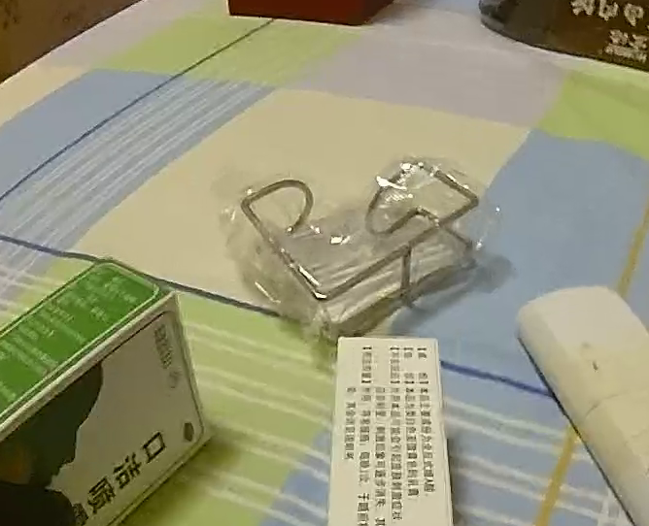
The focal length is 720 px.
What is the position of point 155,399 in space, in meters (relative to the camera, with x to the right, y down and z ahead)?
(-0.044, 0.034, 0.183)

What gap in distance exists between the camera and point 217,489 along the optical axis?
0.19 meters

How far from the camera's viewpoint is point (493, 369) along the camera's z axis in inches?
8.85

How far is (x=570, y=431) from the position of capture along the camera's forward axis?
202mm

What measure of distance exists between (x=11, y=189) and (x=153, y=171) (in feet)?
0.25

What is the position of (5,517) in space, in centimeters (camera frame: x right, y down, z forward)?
(-6.7, 4.9, 13.3)

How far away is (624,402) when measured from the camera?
0.19 metres

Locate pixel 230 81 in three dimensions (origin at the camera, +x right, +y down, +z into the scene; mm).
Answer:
(-56, -110, 425)

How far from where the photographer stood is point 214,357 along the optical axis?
237 mm

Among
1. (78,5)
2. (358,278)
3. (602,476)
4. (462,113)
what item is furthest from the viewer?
(78,5)

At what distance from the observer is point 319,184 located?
32.0 centimetres

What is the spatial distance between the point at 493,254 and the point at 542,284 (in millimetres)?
24

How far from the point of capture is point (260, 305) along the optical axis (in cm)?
25.8

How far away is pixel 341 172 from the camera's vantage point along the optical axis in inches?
12.94

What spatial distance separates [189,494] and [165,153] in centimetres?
20.7

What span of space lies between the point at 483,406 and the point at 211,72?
302mm

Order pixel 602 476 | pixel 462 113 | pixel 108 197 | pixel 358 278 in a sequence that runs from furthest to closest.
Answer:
pixel 462 113
pixel 108 197
pixel 358 278
pixel 602 476

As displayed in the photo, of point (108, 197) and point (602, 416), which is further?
point (108, 197)

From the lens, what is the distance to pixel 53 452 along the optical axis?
15.9cm

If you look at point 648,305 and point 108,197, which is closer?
point 648,305

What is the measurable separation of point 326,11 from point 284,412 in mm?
356

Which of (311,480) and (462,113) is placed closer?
(311,480)

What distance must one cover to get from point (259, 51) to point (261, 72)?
0.119ft
